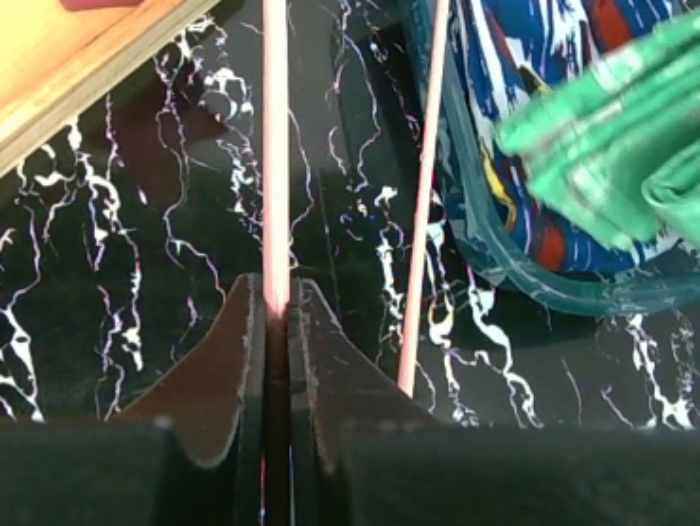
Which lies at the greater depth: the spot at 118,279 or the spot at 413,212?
The spot at 413,212 is further.
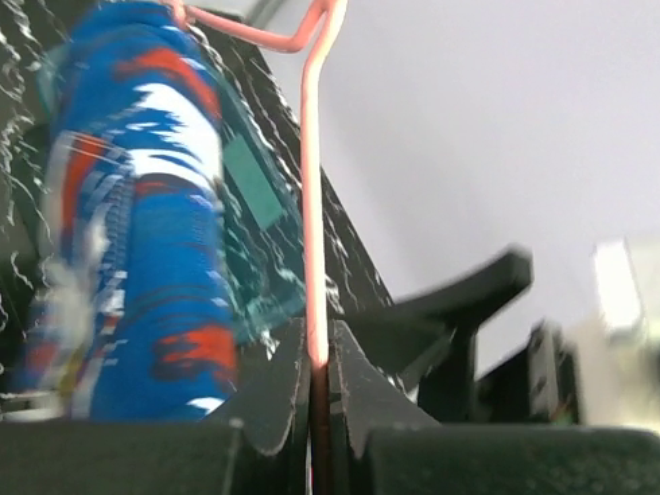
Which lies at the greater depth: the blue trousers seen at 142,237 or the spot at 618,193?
The spot at 618,193 is further.
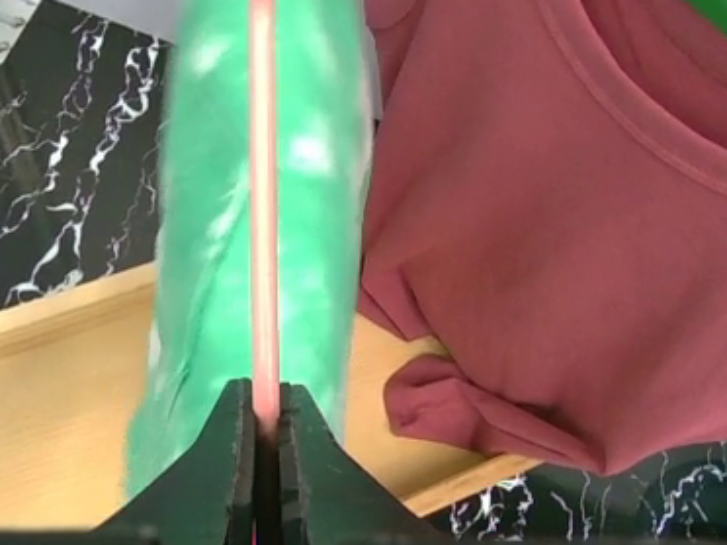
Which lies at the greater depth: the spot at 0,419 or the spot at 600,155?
The spot at 0,419 is further.
